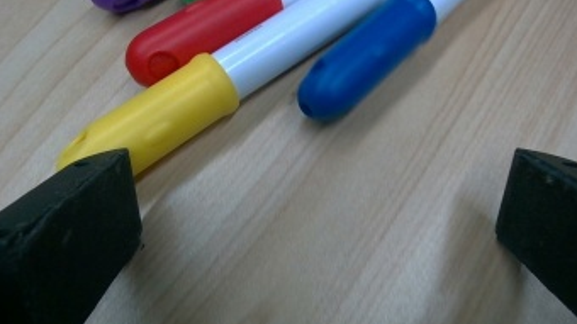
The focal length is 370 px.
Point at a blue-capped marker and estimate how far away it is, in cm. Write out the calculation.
Position in the image: (350, 68)
Endpoints: (371, 12), (409, 53)
Size in the image = √((409 - 371)² + (53 - 12)²) = 56 px
Physical size ≈ 1.6 cm
Depth = focal length · physical size / size in the image = 370 · 1.6 / 56 = 10.6 cm
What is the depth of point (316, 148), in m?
0.104
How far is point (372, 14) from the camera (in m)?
0.106
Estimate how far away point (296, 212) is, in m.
0.097
